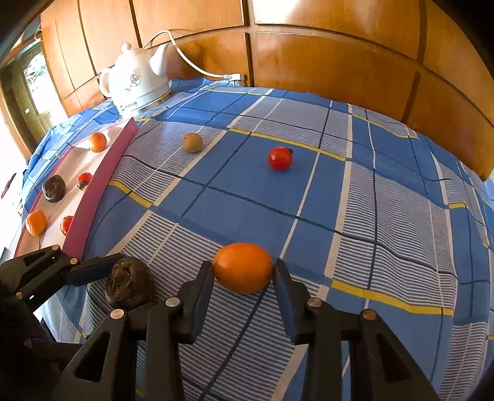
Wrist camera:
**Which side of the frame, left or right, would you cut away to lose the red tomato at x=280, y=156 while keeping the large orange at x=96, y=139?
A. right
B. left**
A. right

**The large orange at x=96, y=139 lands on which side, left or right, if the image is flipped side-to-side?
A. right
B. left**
A. right

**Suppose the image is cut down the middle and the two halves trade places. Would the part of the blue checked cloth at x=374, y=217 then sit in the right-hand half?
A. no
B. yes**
A. no

